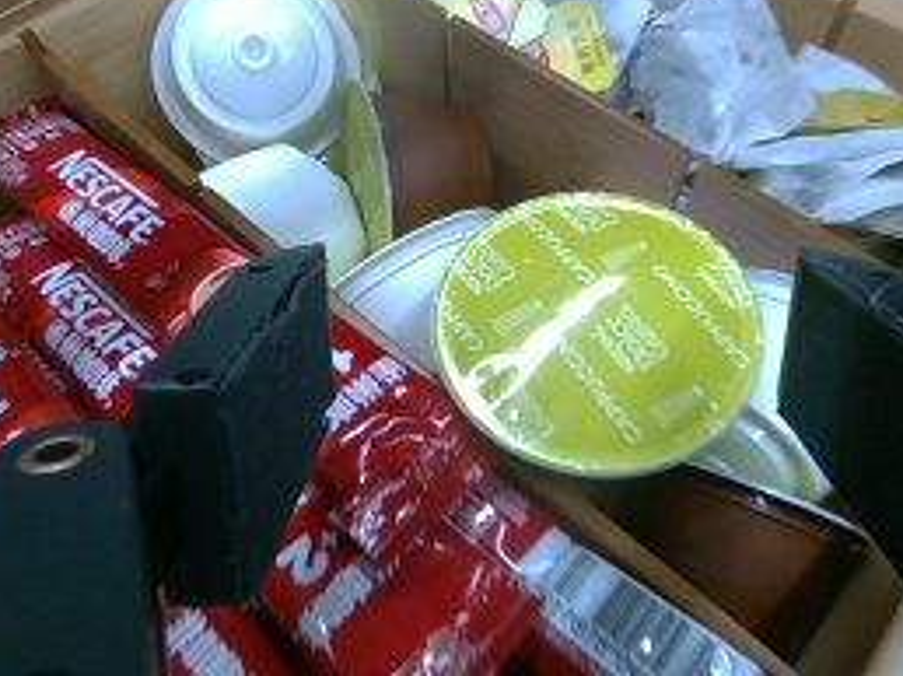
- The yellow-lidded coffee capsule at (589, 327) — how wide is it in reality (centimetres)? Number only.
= 5.1
